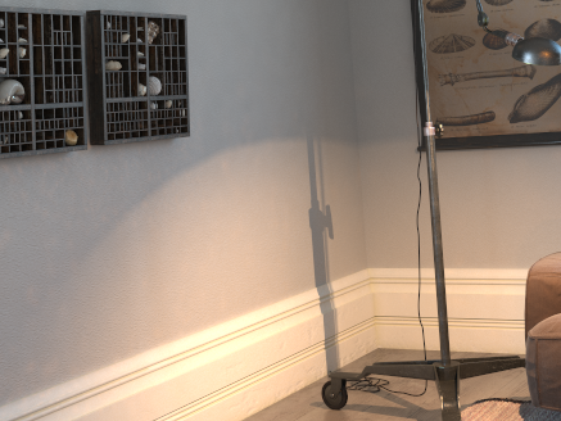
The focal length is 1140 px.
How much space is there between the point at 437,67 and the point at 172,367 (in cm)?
186

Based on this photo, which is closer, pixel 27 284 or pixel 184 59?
pixel 27 284

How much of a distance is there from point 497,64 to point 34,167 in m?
2.24

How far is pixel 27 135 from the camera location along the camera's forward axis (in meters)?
3.20

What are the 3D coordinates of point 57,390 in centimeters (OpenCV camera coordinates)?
(-64, 52, 335)

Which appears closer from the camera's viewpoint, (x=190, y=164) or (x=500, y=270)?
(x=190, y=164)

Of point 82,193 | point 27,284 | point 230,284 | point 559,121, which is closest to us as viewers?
point 27,284

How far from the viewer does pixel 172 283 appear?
3880 mm

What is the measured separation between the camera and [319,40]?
4.84m

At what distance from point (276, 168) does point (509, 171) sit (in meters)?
1.04

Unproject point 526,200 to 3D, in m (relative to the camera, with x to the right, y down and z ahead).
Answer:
(1.04, -0.04, 4.81)

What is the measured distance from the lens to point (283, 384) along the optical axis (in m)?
4.43

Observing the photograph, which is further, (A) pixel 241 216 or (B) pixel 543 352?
(A) pixel 241 216

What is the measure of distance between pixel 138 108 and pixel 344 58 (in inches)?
65.1

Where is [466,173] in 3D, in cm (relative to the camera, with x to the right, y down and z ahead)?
(81, -16, 492)

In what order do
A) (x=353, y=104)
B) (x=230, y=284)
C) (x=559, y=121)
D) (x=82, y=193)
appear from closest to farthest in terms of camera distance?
(x=82, y=193) < (x=230, y=284) < (x=559, y=121) < (x=353, y=104)

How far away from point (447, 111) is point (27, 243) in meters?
2.24

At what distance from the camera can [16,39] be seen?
3117 mm

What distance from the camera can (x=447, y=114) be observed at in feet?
16.1

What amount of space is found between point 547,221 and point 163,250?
1777 millimetres

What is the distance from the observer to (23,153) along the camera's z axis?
316 centimetres

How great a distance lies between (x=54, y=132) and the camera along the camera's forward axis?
333cm

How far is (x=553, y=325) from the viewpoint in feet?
11.5
